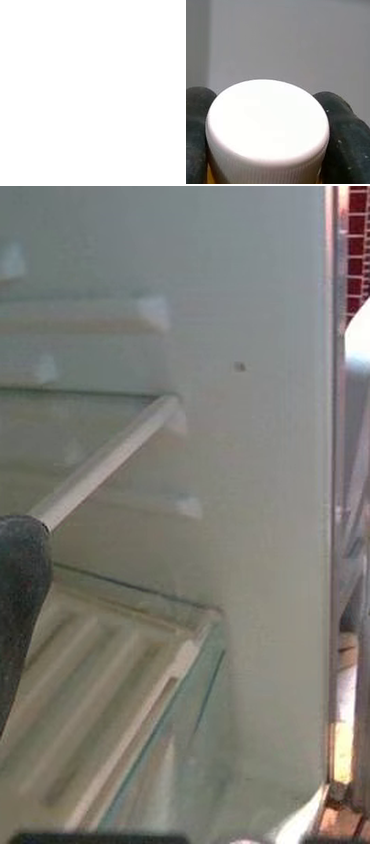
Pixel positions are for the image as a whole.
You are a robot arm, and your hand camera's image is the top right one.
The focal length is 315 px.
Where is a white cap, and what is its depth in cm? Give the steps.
Location: (268, 130)
Edge pixels: (205, 130), (321, 160)
Apparent span = √((321 − 205)² + (160 − 130)²) = 120 px
Physical span ≈ 2.6 cm
Depth = focal length × physical span ÷ apparent span = 315 × 2.6 ÷ 120 = 6.8 cm
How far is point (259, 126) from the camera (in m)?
0.069
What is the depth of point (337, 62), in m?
0.187
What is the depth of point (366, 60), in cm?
17.9
